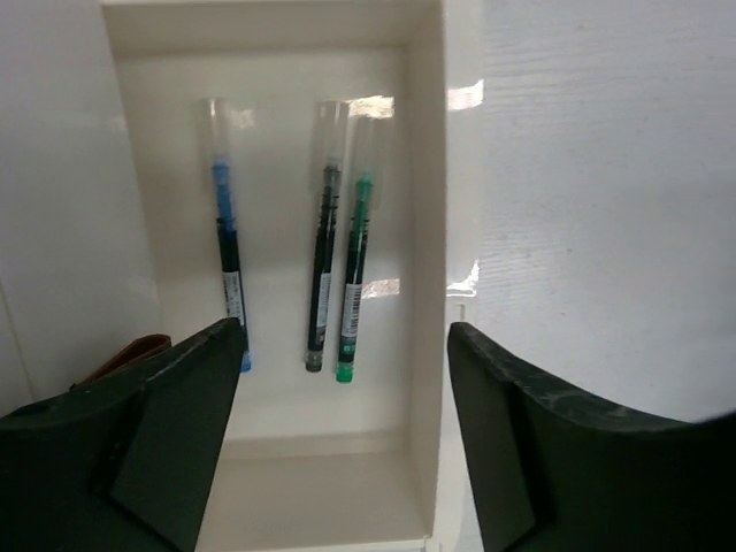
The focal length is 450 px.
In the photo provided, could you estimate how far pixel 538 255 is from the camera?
25.9 centimetres

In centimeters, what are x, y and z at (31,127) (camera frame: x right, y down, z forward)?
(-8.1, -3.8, 11.1)

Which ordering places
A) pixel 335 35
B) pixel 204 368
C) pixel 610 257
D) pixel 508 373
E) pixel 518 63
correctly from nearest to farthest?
pixel 508 373 → pixel 204 368 → pixel 335 35 → pixel 518 63 → pixel 610 257

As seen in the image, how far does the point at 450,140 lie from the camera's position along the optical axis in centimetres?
16.6

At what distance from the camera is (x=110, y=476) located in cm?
7.6

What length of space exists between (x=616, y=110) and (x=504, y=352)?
0.20m

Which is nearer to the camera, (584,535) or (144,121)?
(584,535)

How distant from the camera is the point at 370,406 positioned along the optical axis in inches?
10.98

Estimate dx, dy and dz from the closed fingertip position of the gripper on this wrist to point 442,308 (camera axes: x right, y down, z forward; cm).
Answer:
(4.0, -0.5, 4.1)

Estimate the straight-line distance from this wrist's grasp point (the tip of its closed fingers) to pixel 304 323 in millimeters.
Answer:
115

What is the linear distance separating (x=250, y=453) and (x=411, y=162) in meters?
0.20

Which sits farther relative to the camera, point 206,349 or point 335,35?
point 335,35

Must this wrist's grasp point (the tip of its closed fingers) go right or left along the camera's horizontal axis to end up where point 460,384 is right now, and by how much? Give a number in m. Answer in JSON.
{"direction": "right", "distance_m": 0.036}

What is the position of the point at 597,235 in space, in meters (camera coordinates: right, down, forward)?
(0.137, -0.026, 0.258)

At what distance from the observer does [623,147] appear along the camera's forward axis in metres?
0.24

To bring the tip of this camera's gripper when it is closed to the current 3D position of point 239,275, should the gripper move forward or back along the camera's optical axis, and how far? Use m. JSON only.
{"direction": "forward", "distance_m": 0.090}

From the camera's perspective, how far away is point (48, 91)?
118mm

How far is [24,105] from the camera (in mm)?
109

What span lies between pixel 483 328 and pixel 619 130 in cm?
13.1

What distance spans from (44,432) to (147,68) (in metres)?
0.21

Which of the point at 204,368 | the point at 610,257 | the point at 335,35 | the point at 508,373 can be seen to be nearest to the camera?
the point at 508,373

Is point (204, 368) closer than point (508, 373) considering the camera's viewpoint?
No

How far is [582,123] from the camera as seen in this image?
0.786 ft

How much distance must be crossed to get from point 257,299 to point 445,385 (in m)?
0.12

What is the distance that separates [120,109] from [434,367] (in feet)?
0.54

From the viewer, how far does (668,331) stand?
0.28m

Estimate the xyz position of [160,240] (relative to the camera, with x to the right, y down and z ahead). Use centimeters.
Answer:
(-10.7, -2.1, 24.1)
